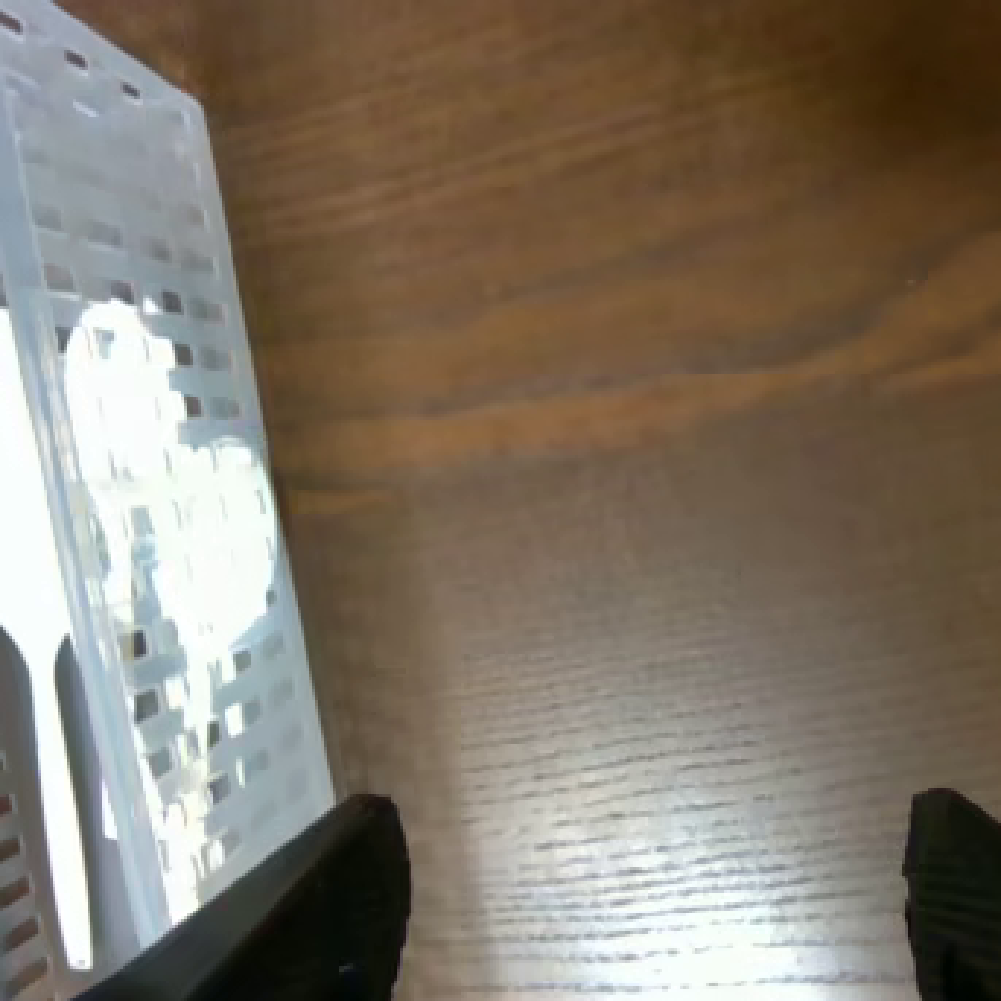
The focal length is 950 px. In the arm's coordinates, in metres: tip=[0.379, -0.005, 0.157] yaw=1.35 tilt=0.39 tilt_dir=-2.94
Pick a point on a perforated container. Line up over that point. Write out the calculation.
Perforated container: at (153, 439)
Where the gripper would land: (745, 605)
Error right in the image ≈ -0.146 m
Error up in the image ≈ 0.045 m
Image right, in the arm's axes = (cos(yaw), sin(yaw)) = (cos(1.35), sin(1.35)) = (0.219, 0.976)
Image up, in the arm's axes = (-sin(yaw), cos(yaw)) = (-0.976, 0.219)
Move = error right × image right + error up × image up = -0.146 × (0.219, 0.976) + 0.045 × (-0.976, 0.219) = (-0.076, -0.133) m
Goal = tip + move = (0.379, -0.005) + (-0.076, -0.133) = (0.303, -0.138) m
Length of the move = √((-0.076)² + (-0.133)²) = 0.153 m
Lined up to begin with (within 0.02 m)? 0.153 ≥ 0.02, so no
